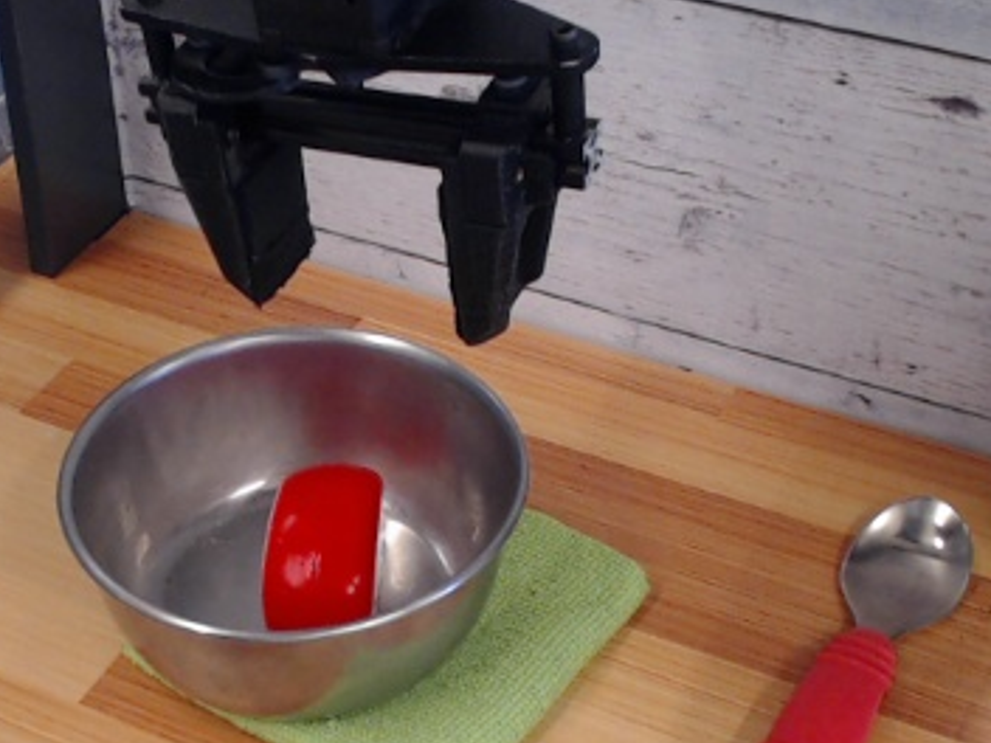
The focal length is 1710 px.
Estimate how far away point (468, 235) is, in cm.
34.0
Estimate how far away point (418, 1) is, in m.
0.330
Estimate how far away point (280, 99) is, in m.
0.351
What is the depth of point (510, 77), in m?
0.332
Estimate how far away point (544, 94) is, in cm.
33.1
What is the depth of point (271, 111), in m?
0.353
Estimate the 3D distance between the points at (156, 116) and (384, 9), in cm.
7.1
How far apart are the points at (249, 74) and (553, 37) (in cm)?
7.2
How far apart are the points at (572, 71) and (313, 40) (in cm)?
5.1
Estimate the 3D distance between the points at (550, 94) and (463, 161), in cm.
2.0
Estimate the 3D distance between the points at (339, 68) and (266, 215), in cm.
5.7
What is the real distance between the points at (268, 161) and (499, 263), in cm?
6.4
